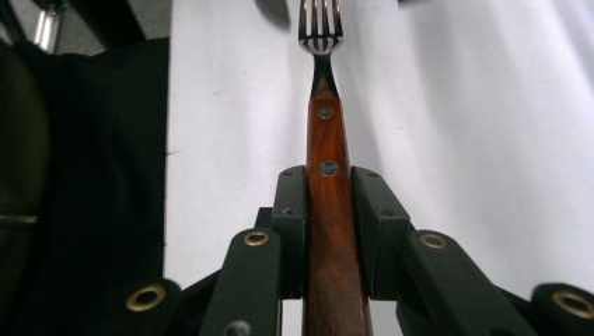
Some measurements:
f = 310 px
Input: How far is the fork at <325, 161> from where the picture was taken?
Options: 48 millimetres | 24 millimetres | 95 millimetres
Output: 95 millimetres
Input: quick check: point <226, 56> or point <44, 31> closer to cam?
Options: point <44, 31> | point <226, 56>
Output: point <226, 56>
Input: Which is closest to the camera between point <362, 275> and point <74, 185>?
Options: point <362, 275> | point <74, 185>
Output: point <362, 275>
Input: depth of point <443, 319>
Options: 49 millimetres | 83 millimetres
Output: 49 millimetres
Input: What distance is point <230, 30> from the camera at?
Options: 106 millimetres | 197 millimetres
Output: 197 millimetres
